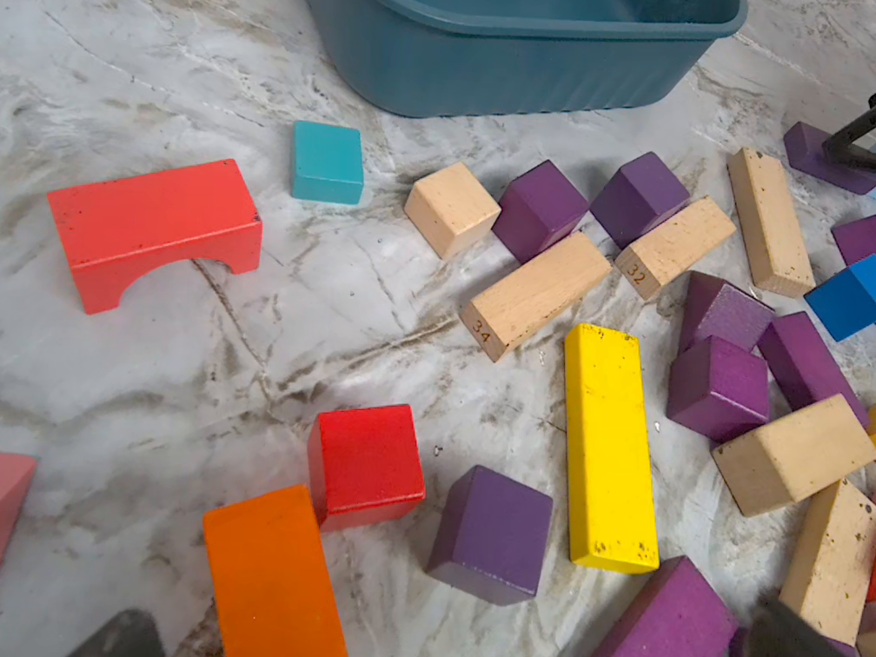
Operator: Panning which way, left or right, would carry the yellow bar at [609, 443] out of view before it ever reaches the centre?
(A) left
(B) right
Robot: (A) left
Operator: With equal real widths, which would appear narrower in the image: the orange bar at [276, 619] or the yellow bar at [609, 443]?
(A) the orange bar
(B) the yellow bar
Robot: (B) the yellow bar
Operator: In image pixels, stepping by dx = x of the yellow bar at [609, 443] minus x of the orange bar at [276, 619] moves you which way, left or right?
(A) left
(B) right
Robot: (B) right
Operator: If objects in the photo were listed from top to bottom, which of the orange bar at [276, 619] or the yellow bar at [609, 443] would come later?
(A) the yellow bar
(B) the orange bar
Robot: (B) the orange bar
